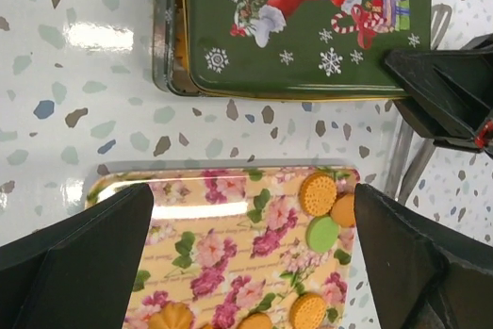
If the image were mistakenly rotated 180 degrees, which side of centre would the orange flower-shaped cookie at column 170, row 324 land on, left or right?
right
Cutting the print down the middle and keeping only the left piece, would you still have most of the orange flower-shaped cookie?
yes
